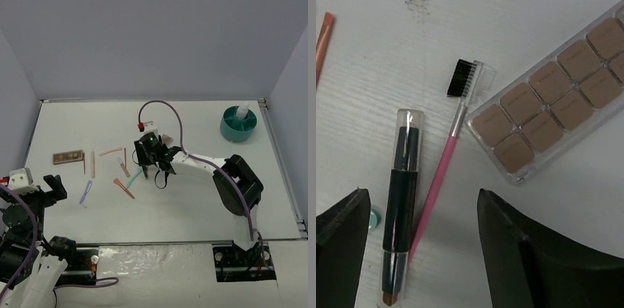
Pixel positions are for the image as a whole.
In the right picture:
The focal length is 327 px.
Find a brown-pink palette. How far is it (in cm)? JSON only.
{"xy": [578, 87], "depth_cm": 18.9}
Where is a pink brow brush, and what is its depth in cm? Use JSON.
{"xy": [443, 171], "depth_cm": 20.3}
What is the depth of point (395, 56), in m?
0.206
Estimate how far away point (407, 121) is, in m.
0.195
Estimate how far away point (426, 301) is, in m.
0.203
